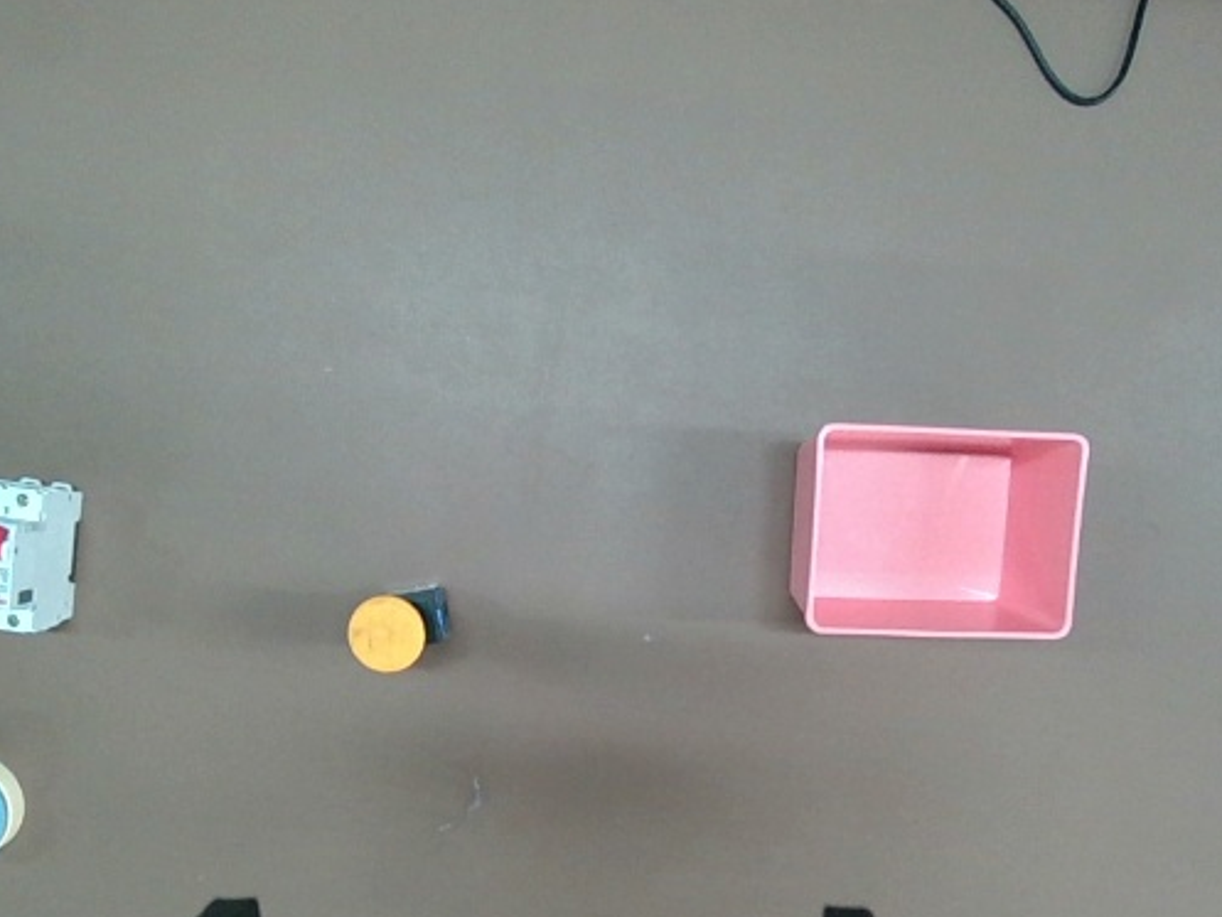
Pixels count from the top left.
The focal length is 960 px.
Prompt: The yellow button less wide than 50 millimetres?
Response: yep

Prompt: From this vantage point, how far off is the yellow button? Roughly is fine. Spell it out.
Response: four hundred seventy-nine millimetres

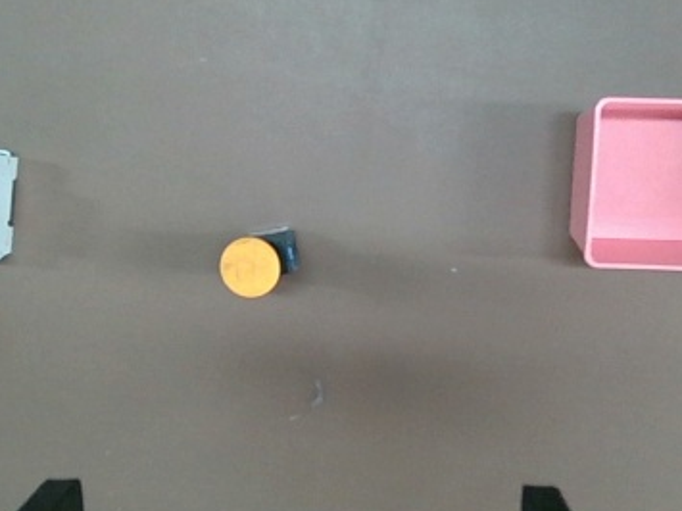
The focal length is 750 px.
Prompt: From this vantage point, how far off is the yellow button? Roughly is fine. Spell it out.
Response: four hundred seventy-seven millimetres

